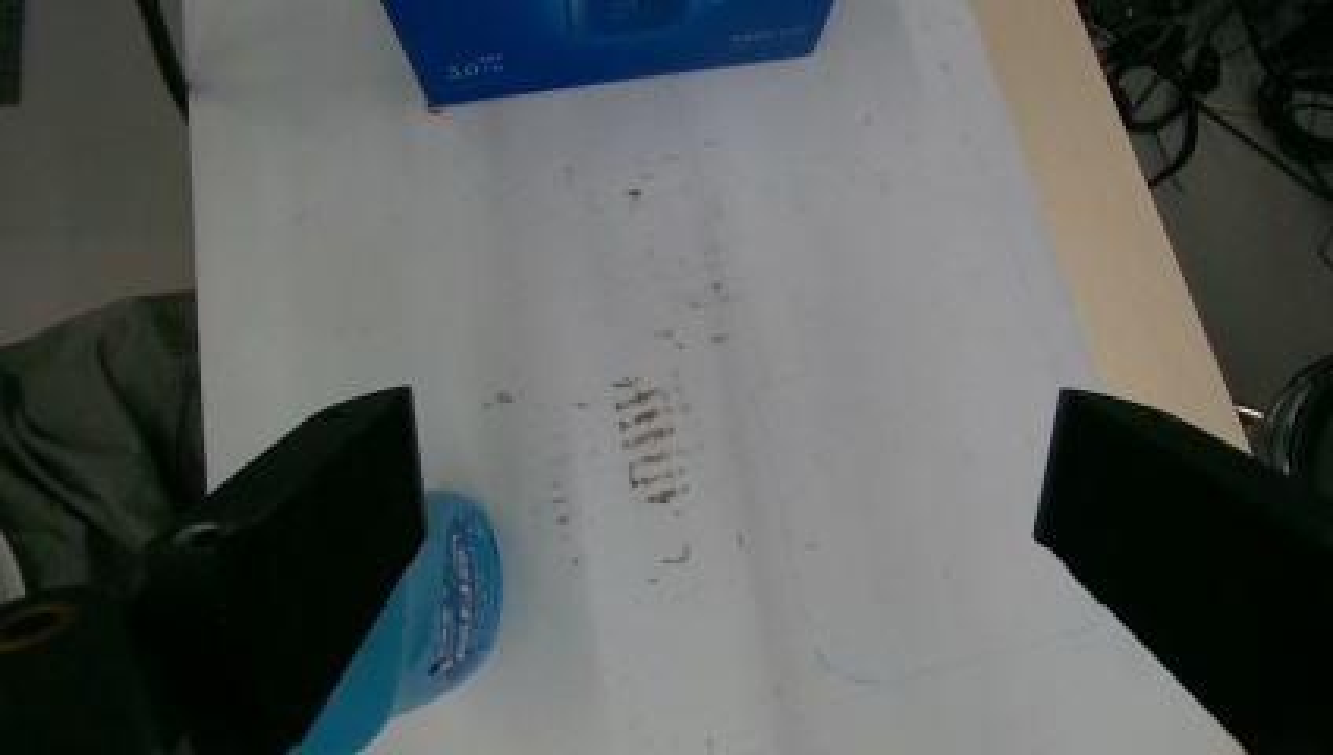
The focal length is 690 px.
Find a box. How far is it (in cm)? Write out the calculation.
Pixel: (614, 39)
Opposite edges: (407, 53), (812, 53)
Apparent size = 812 − 407 = 405 px
Physical size ≈ 24.6 cm
Depth = focal length × physical size ÷ apparent size = 690 × 24.6 ÷ 405 = 41.9 cm
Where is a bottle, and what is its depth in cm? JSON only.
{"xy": [448, 605], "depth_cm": 26.1}
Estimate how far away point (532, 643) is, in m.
0.354
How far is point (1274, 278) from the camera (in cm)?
118.2
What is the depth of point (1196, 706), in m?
0.359
